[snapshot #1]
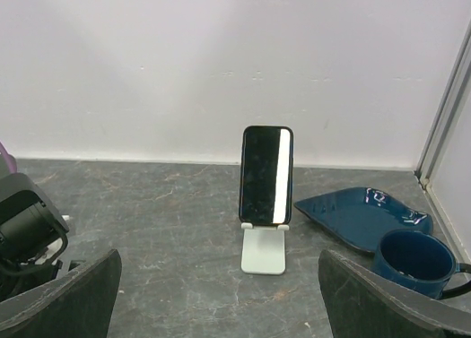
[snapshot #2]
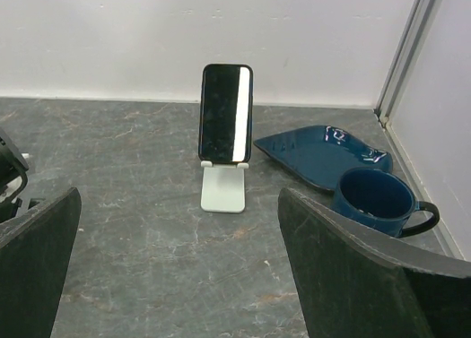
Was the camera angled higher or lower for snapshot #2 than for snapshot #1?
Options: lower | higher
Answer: lower
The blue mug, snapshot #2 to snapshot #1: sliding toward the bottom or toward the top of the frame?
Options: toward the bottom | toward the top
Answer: toward the bottom
